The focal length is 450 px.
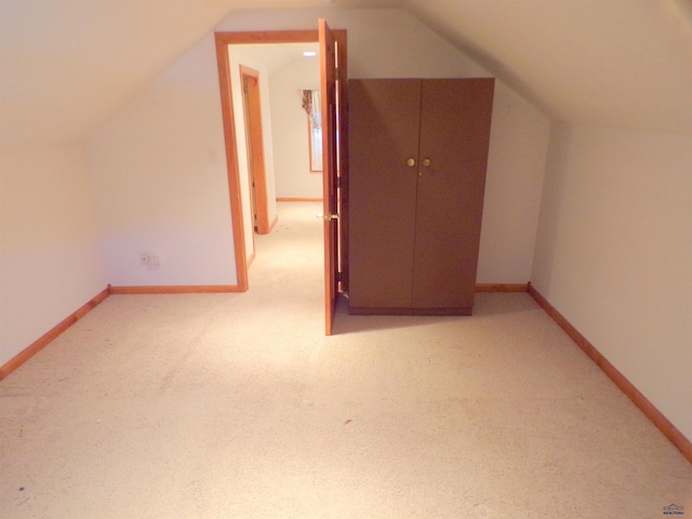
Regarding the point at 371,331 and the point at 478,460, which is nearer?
the point at 478,460

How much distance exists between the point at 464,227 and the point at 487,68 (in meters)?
1.19

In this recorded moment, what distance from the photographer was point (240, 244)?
369cm

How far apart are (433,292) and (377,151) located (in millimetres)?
1093

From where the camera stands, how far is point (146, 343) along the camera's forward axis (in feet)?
9.82

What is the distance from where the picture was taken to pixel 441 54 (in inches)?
130

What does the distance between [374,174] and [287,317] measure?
4.04 feet

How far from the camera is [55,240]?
3088mm

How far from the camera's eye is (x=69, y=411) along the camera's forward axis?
7.54ft

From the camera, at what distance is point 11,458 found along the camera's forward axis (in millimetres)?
1977

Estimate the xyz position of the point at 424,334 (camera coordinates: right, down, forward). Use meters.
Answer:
(0.54, 0.52, 3.09)

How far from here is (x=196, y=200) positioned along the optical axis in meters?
3.59

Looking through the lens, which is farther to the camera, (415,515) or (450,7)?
(450,7)

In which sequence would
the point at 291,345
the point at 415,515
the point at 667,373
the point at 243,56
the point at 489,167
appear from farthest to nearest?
1. the point at 243,56
2. the point at 489,167
3. the point at 291,345
4. the point at 667,373
5. the point at 415,515

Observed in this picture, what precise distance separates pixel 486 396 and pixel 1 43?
2.72 meters

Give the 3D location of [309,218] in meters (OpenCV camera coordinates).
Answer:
(-0.52, -0.59, 6.48)

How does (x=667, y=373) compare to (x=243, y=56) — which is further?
(x=243, y=56)

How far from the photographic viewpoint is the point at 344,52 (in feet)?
10.7

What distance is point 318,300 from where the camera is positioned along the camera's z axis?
12.0ft

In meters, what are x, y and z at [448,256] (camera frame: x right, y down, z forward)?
(0.73, -0.02, 3.21)

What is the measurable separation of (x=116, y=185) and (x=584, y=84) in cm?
329

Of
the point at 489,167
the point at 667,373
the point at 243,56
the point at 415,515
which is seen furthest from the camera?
the point at 243,56

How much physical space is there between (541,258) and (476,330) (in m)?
0.91
